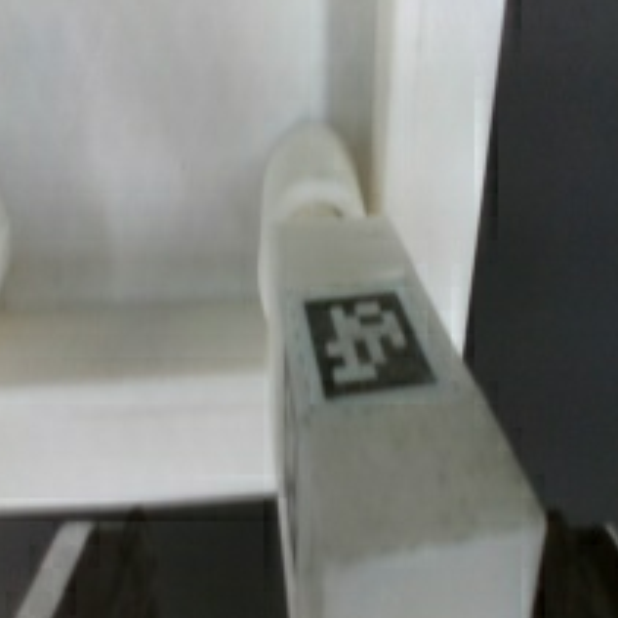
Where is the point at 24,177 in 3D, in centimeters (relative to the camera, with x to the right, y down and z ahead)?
(-7.6, -2.0, 12.5)

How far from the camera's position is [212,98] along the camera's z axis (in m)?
0.124

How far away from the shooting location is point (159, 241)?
13.0cm

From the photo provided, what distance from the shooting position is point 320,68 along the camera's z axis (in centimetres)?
12.4

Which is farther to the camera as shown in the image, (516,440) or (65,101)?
(516,440)

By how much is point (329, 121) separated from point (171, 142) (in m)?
0.043

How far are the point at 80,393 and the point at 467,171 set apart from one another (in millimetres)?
101

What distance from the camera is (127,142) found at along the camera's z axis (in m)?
0.125

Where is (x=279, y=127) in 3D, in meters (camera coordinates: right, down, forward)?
(-0.008, -0.028, 0.126)

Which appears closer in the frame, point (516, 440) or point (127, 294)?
point (127, 294)

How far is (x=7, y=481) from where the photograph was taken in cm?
12.1

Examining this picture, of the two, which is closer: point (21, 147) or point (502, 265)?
point (21, 147)

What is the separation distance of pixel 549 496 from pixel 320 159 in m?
0.125

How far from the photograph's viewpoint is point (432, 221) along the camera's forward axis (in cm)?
11.5

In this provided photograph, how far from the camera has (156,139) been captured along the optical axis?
4.94 inches

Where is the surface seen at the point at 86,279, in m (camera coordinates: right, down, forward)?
(-0.062, -0.005, 0.131)

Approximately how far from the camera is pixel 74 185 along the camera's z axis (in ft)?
0.414

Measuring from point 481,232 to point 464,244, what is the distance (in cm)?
5.1

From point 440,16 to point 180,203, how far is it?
7.3 centimetres

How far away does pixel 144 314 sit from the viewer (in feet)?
0.426
